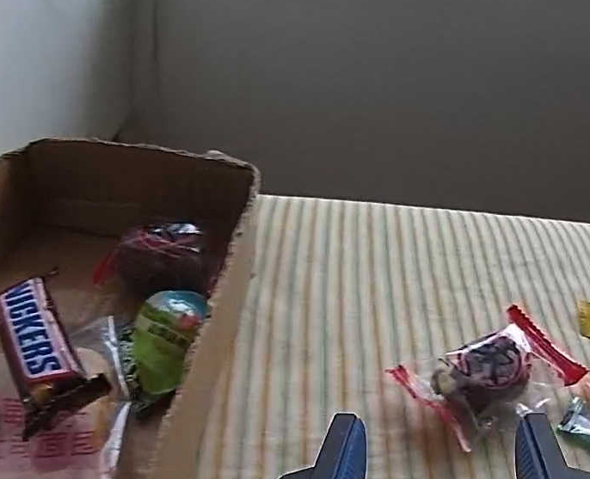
(1) Does the point at (238,89) fall at a range of less than 200 centimeters from the camera? (Y/N)
Solution: Y.
(2) What's the distance from my viewpoint to the point at (292,76) (centimeters)? Number only.
Solution: 74.2
(3) I'd like the distance from the camera to the point at (45,463). [centimeters] Number only.
Solution: 16.2
